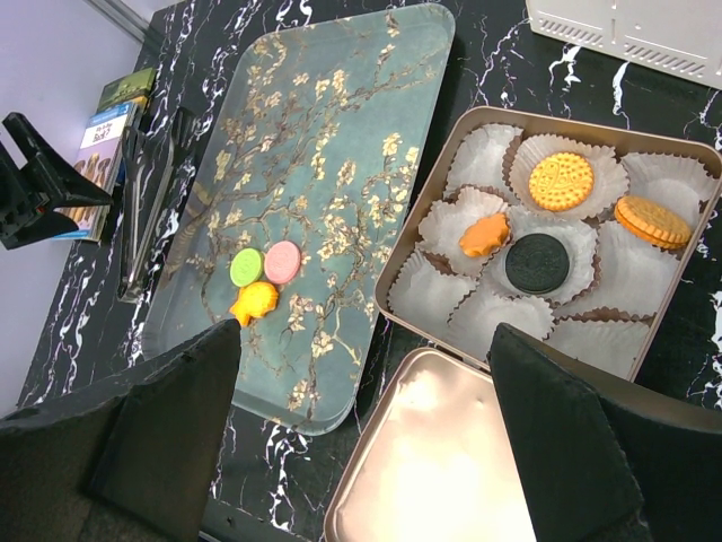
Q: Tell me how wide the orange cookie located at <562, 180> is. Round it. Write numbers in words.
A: five centimetres
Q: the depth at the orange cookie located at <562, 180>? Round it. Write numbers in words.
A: thirty-four centimetres
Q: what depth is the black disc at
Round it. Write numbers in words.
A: thirty-three centimetres
